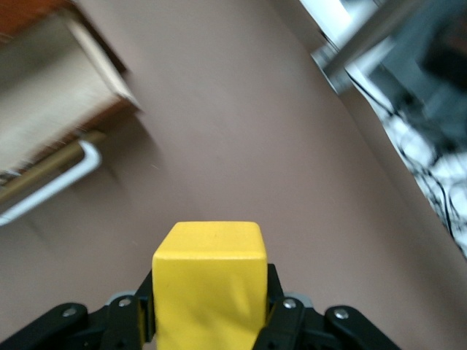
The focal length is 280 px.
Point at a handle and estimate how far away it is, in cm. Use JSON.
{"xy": [91, 160], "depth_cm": 37.9}
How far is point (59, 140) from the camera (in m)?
0.342
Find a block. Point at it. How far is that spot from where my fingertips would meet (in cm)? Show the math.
Where the fingertips would meet: pixel (216, 278), depth ≈ 16.4 cm
Block: pixel (209, 265), depth ≈ 12.0 cm
Ahead = object depth − fingertip depth = 12.0 − 16.4 = -4.4 cm
Right of the fingertips ≈ 0.0 cm
Down from the fingertips ≈ -2.2 cm
Straight-line distance = √(ahead² + right² + down²) = √((-4.4)² + 0.0² + (-2.2)²) = 4.9 cm
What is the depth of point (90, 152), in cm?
37.6
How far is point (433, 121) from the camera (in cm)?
50.3
